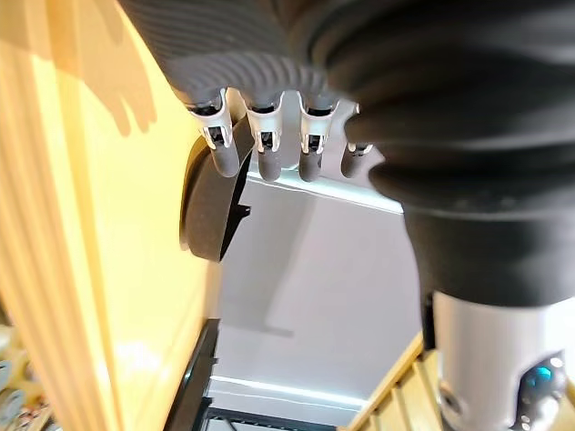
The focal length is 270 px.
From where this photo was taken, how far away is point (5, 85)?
Its depth is about 0.110 m.

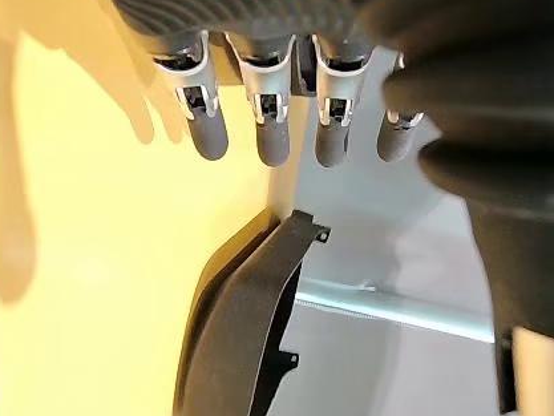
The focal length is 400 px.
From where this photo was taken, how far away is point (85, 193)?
Its depth is about 0.139 m.

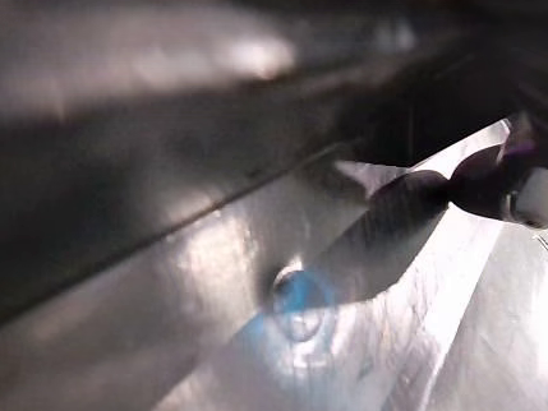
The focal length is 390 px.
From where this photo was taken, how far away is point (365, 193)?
Its depth is about 0.084 m.

